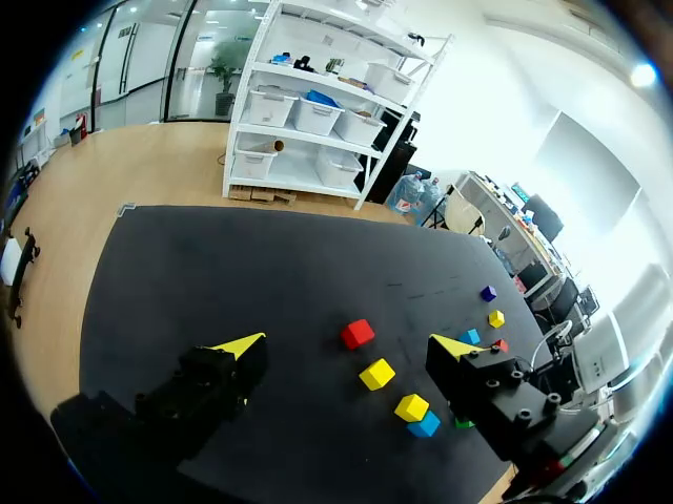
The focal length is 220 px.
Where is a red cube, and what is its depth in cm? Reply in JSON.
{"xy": [359, 333], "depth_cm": 28.1}
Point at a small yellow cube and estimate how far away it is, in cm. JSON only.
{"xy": [380, 373], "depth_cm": 25.3}
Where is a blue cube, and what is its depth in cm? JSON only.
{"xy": [422, 429], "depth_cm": 21.4}
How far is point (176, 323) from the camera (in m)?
0.205
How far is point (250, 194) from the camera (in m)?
1.435
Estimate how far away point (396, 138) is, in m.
1.472
